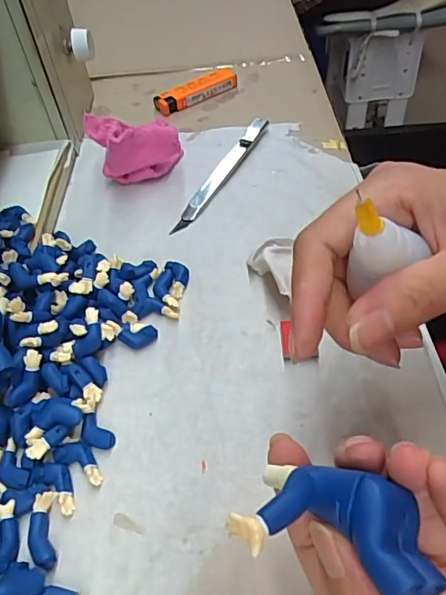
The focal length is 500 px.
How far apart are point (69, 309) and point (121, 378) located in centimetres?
4.9

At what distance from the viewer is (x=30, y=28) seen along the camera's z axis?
0.333 m

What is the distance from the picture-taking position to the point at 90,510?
0.225m

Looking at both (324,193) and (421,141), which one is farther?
(421,141)

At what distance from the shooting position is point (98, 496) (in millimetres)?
229

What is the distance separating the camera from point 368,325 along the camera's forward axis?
0.515 feet

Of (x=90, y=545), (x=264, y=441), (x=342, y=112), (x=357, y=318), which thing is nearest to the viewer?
(x=357, y=318)

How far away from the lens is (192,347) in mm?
279

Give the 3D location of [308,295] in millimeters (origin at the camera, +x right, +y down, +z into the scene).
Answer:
(30, -1, 174)

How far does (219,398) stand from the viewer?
0.839 feet

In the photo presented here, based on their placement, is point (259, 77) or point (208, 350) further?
point (259, 77)

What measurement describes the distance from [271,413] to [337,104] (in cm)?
138.0

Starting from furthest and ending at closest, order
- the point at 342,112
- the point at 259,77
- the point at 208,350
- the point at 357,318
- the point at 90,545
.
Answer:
the point at 342,112 > the point at 259,77 > the point at 208,350 > the point at 90,545 > the point at 357,318

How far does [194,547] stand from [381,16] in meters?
1.174

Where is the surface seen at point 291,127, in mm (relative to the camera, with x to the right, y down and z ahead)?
(56, -139, 406)

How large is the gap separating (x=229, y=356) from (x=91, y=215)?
158 mm

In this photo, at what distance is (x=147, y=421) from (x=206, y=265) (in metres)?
0.111

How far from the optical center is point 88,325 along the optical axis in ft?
0.884

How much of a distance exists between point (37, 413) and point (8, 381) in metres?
0.023

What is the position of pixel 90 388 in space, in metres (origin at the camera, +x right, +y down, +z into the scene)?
(-0.068, 0.046, 0.255)

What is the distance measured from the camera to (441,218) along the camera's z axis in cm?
17.3

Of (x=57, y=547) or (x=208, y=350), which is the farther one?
(x=208, y=350)

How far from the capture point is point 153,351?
0.915 feet
